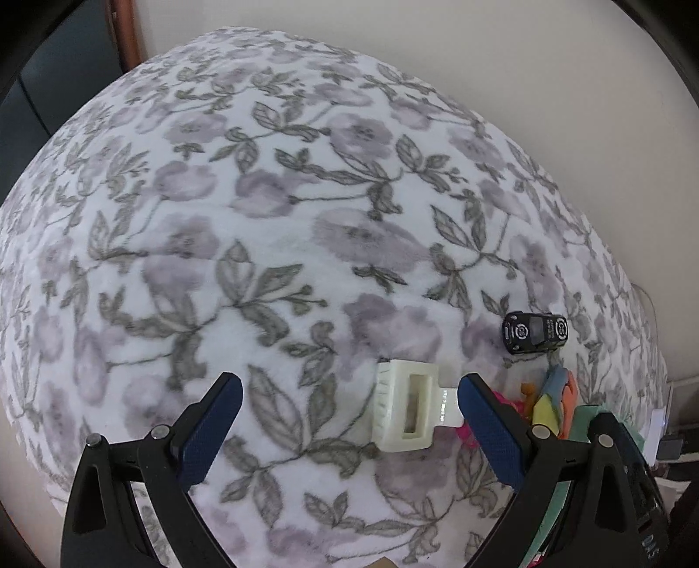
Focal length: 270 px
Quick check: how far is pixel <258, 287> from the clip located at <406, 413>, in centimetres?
11.7cm
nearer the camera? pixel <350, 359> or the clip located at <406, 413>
The clip located at <406, 413>
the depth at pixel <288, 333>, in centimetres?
16.0cm
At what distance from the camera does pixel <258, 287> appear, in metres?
0.163m
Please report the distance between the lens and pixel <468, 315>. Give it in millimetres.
180mm
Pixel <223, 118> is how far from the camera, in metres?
0.204m
